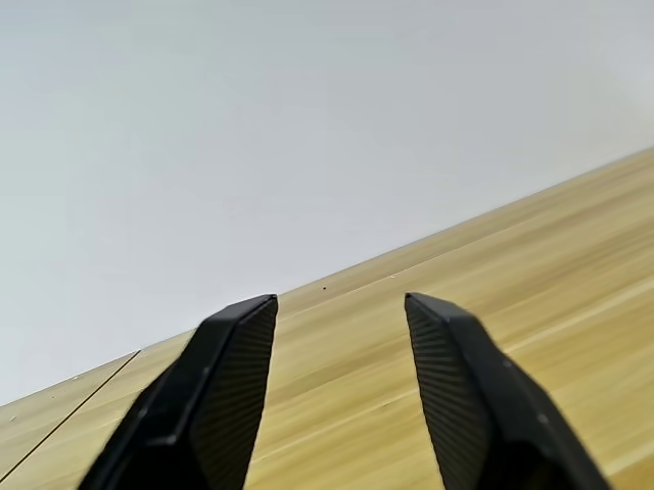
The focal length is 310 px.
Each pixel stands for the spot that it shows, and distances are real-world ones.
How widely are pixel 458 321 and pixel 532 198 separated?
2.017 ft

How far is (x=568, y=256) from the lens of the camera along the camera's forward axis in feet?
1.174

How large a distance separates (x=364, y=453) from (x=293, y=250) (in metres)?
0.378

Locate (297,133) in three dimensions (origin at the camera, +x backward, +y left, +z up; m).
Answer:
(-0.496, 0.054, 0.212)

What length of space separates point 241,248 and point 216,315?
470 mm

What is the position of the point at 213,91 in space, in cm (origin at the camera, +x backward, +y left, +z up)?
(-45.8, 17.5, 25.7)

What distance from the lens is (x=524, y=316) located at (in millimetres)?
288

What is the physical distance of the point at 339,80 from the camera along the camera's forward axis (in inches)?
19.10

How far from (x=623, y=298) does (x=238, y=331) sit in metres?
0.343

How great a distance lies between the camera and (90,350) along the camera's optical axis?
20.84 inches

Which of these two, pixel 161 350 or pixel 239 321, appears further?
pixel 161 350

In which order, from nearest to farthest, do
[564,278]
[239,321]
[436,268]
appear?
1. [239,321]
2. [564,278]
3. [436,268]

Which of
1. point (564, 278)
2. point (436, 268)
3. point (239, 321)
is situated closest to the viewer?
point (239, 321)

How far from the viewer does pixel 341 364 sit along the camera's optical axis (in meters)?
0.322

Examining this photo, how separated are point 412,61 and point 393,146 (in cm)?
12.9

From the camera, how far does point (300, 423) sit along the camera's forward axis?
26.3 centimetres

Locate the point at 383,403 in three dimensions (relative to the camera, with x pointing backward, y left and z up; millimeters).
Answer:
(-253, -43, -114)

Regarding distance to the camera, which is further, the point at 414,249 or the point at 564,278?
the point at 414,249

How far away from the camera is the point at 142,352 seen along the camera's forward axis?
0.533 metres

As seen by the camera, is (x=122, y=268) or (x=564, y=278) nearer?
(x=564, y=278)

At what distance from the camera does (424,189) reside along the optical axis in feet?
1.833

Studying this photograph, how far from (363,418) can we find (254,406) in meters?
0.193

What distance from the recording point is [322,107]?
49.2 cm
